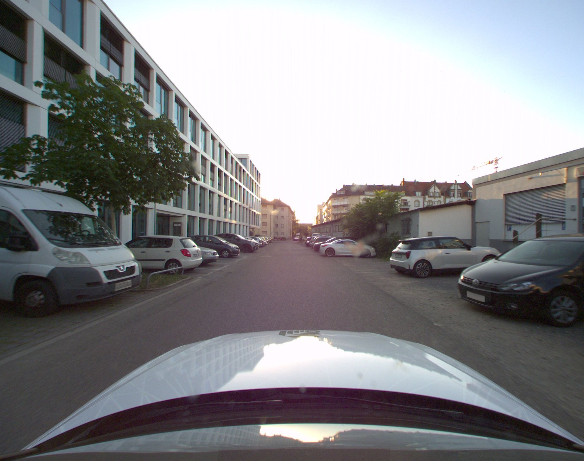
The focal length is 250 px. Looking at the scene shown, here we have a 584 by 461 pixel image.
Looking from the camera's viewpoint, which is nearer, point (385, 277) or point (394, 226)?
point (385, 277)

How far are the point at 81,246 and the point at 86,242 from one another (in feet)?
0.73

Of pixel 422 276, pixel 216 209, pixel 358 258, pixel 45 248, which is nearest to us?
pixel 45 248

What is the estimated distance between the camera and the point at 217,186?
107 ft

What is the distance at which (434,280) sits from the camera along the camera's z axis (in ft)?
26.8

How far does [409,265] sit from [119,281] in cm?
863

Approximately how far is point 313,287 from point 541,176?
12906mm

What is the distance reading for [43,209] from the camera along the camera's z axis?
5.24 m

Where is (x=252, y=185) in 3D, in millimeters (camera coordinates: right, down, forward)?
(-8701, -9861, 56475)

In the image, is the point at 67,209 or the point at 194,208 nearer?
the point at 67,209

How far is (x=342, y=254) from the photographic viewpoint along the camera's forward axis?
20.2 meters

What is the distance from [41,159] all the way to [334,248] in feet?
52.1

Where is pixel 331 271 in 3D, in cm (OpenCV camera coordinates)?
(168, 170, 1058)

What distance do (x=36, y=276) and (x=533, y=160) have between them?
18820 mm

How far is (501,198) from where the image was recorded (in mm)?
13945

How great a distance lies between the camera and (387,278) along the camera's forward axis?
865 cm

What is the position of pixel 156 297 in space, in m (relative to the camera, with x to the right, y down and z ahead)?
(-3.36, 1.63, 6.26)

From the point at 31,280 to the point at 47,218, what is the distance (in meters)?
1.85

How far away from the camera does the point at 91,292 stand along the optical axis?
4.93 m

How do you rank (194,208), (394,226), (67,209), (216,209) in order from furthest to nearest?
(216,209), (194,208), (394,226), (67,209)

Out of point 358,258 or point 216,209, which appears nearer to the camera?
point 358,258

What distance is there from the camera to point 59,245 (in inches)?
193

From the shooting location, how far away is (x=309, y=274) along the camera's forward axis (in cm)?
956
